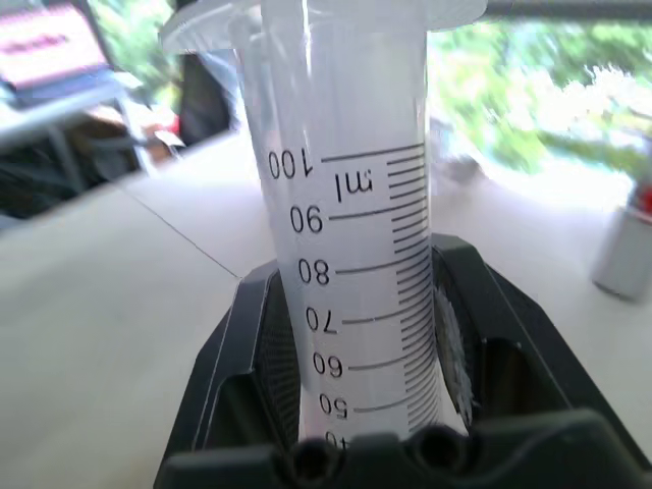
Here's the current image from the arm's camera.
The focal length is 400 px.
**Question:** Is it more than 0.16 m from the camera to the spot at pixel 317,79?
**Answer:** No.

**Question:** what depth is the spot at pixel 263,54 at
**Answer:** 7.0 cm.

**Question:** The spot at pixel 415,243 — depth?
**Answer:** 7.8 cm.

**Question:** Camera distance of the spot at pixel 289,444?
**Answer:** 6.9 cm.

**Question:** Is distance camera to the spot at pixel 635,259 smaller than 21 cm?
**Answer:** No.

